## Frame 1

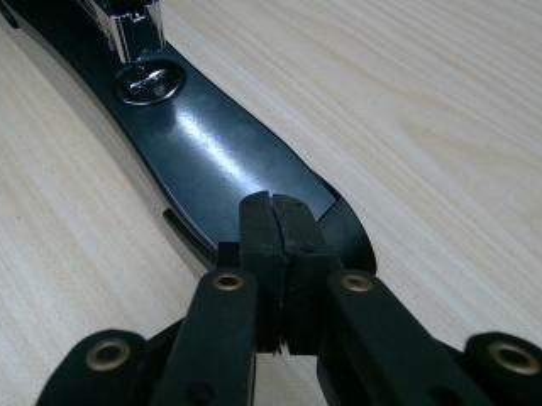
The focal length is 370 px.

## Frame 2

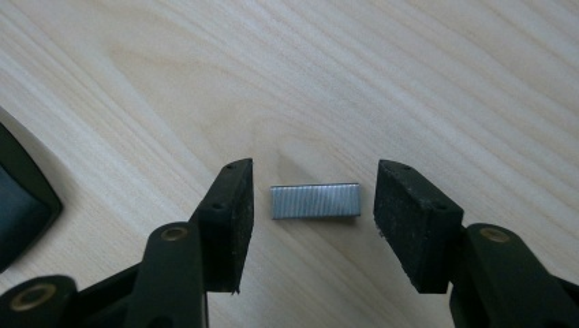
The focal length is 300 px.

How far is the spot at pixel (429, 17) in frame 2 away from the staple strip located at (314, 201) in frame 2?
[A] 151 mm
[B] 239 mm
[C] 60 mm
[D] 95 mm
D

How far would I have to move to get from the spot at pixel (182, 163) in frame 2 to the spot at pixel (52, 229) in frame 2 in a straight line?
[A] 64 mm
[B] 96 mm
A

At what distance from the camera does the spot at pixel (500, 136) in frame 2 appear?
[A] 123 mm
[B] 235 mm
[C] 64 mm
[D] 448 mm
A

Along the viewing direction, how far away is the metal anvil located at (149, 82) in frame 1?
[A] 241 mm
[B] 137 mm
B

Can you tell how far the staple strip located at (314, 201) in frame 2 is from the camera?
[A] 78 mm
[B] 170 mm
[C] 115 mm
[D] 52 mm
C

